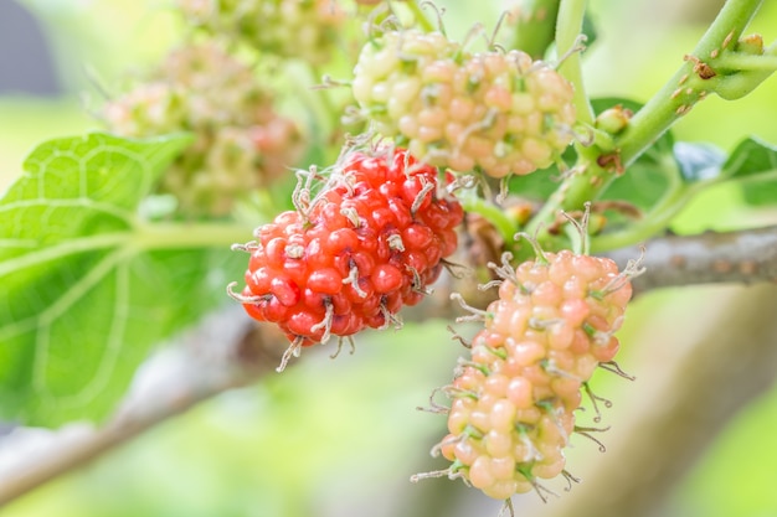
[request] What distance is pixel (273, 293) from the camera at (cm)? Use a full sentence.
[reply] The range from the camera to pixel (273, 293) is 11.0 centimeters.
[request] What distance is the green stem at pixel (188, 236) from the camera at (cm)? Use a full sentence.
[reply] The range from the camera to the green stem at pixel (188, 236) is 15.7 centimeters.
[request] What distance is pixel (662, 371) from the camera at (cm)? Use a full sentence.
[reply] The range from the camera to pixel (662, 371) is 20.8 centimeters.
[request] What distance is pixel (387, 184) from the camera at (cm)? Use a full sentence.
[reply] The range from the camera to pixel (387, 184) is 11.2 centimeters.
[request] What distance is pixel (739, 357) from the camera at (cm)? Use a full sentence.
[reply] The range from the camera to pixel (739, 357) is 20.0 centimeters.
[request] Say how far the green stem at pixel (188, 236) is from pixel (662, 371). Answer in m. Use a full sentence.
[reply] The vector from the green stem at pixel (188, 236) to pixel (662, 371) has a length of 0.079 meters.
